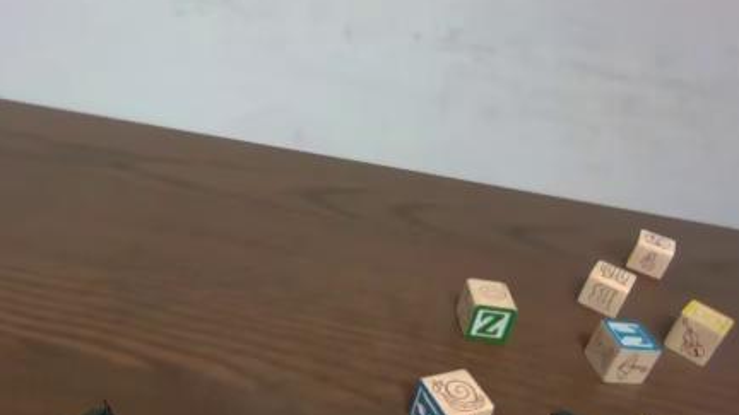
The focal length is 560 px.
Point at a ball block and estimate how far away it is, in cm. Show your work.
Location: (609, 282)
Edges: (595, 310), (617, 267)
Span in the image = √((617 − 595)² + (310 − 267)²) = 48 px
True span ≈ 3.7 cm
Distance from the camera = focal length × true span ÷ span in the image = 560 × 3.7 ÷ 48 = 43.2 cm
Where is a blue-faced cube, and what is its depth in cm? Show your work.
Location: (625, 347)
Edges: (603, 380), (640, 322)
Span in the image = √((640 − 603)² + (380 − 322)²) = 69 px
True span ≈ 4.7 cm
Distance from the camera = focal length × true span ÷ span in the image = 560 × 4.7 ÷ 69 = 38.1 cm
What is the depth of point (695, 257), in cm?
54.1
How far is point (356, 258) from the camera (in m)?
0.44
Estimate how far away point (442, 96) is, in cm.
55.9
